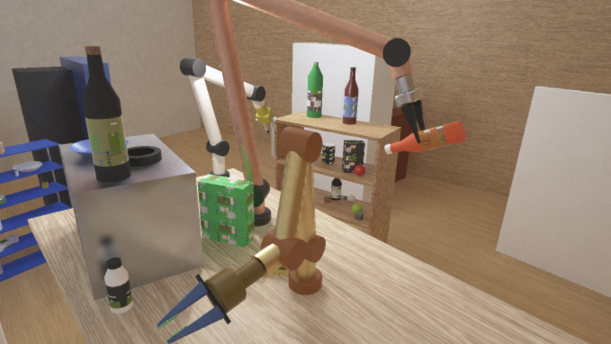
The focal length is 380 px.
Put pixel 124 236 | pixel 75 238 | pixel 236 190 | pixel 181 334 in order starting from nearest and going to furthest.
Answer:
pixel 181 334, pixel 124 236, pixel 236 190, pixel 75 238

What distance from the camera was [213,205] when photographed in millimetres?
1162

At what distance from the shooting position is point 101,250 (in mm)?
902

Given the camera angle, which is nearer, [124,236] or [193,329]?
[193,329]

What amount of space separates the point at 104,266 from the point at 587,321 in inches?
97.04

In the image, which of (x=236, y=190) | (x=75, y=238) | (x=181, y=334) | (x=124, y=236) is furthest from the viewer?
(x=75, y=238)

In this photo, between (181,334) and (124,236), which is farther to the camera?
(124,236)

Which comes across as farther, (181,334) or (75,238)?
(75,238)

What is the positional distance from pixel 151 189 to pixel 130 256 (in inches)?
7.02

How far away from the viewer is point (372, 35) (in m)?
1.086

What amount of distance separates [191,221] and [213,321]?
15.30 inches

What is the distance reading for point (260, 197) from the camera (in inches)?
49.68

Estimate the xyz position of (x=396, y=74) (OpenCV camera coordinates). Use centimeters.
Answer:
(26.0, -28.0, 110.6)

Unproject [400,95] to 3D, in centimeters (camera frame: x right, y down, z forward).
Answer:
(26.9, -21.5, 109.2)

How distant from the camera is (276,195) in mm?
1540

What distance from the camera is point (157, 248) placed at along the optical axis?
3.212 feet

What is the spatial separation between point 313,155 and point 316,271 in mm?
348

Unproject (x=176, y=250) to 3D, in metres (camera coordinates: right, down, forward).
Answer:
(-0.341, 0.209, 1.013)

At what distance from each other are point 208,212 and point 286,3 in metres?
0.649

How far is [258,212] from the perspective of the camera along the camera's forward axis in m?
1.302

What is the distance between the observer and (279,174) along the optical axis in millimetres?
2320

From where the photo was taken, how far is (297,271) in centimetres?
97.6

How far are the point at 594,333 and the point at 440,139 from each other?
178.3 centimetres
